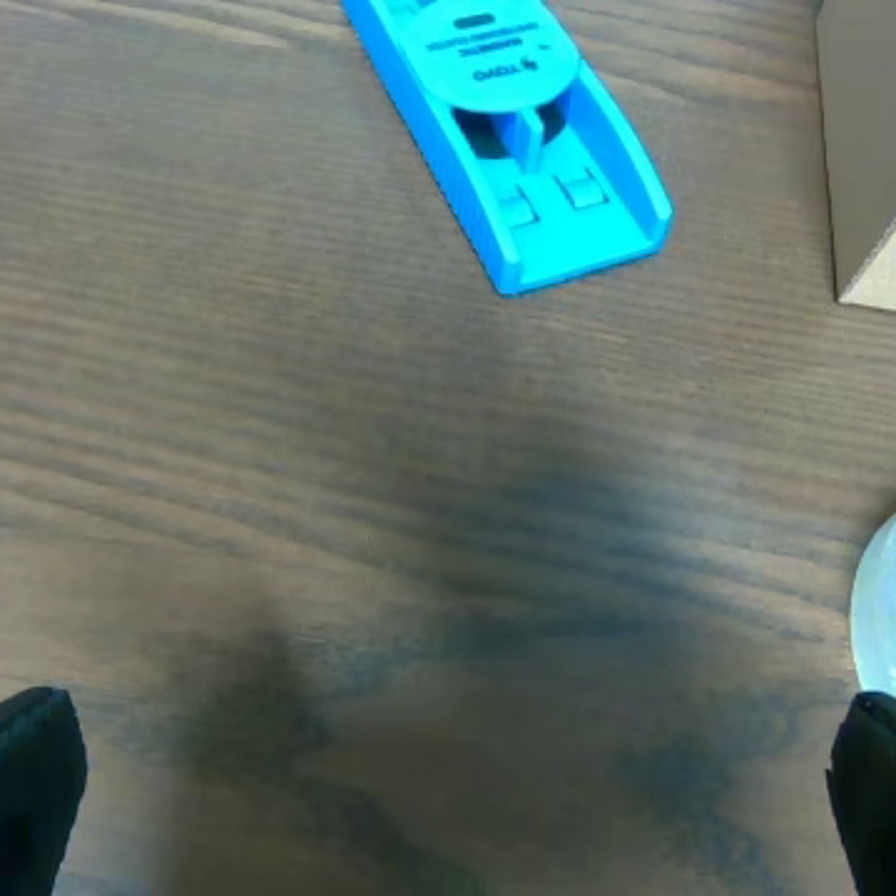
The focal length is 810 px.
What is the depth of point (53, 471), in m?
0.194
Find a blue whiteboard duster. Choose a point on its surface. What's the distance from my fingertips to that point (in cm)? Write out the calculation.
Where the fingertips would meet: at (443, 735), depth ≈ 9.5 cm
Blue whiteboard duster: at (536, 160), depth ≈ 23.5 cm
Forward = object depth − fingertip depth = 23.5 − 9.5 = 14.0 cm
Right of the fingertips ≈ 2.6 cm
Down from the fingertips ≈ -11.8 cm
Distance = √(forward² + right² + down²) = √(14.0² + 2.6² + (-11.8)²) = 18.5 cm
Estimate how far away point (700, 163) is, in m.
0.254
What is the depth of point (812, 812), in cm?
16.6
